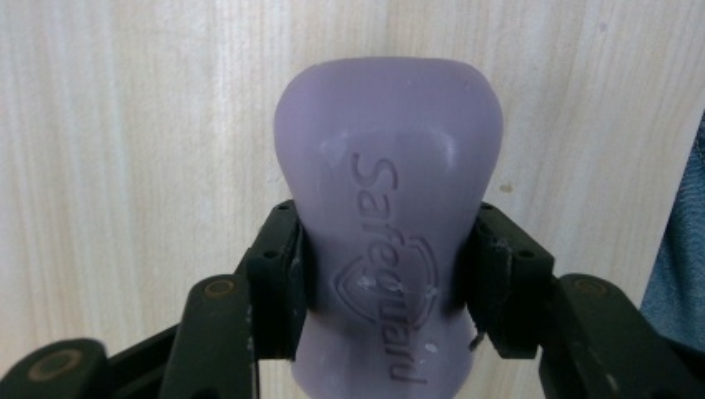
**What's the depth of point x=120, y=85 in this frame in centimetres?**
11.0

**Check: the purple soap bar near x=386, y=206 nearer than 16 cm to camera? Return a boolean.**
True

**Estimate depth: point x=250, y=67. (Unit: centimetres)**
11.1

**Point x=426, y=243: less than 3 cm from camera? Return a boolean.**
False

